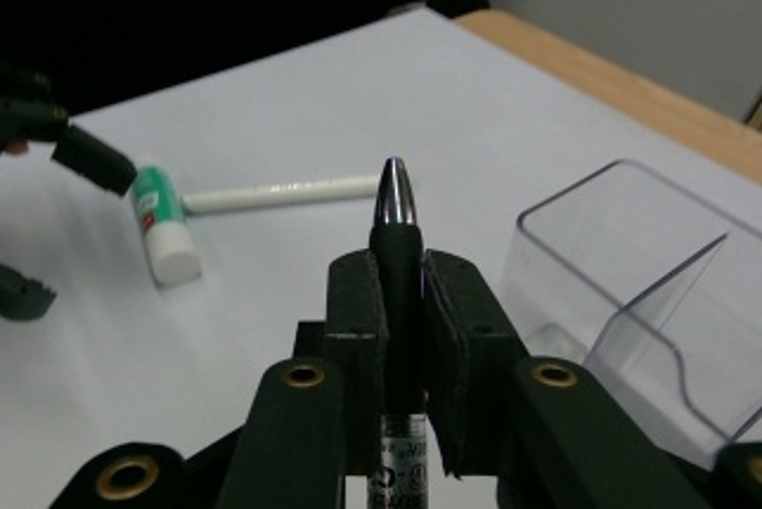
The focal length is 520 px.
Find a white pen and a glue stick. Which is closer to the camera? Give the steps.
White pen: at (339, 188), depth ~ 32.6 cm
Glue stick: at (176, 263), depth ~ 27.8 cm
Depths: 27.8 < 32.6
Closer: glue stick
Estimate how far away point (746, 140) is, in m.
0.397
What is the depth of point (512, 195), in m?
0.332
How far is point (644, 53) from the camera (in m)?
1.341
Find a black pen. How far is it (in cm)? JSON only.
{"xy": [398, 484], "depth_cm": 8.5}
